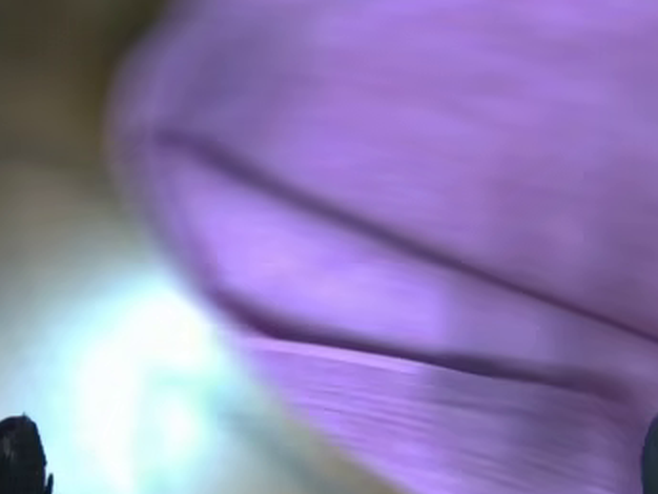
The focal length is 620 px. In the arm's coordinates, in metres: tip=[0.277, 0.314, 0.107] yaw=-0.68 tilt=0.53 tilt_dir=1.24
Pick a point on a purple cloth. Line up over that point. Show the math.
Purple cloth: at (540, 172)
Spot straight below the gripper: (403, 365)
Offset right in the image ≈ 0.044 m
Offset up in the image ≈ 0.064 m
Image right, in the arm's axes = (cos(yaw), sin(yaw)) = (cos(-0.68), sin(-0.68)) = (0.778, -0.629)
Image up, in the arm's axes = (-sin(yaw), cos(yaw)) = (0.629, 0.778)
Move = offset right * image right + offset up * image up = 0.044 * (0.778, -0.629) + 0.064 * (0.629, 0.778) = (0.074, 0.022) m
Goal = tip + move = (0.277, 0.314) + (0.074, 0.022) = (0.351, 0.336) m
Length of the move = sqrt(0.074^2 + 0.022^2) = 0.077 m
Lined up before moving (within 0.02 m)? 0.077 >= 0.02, so no
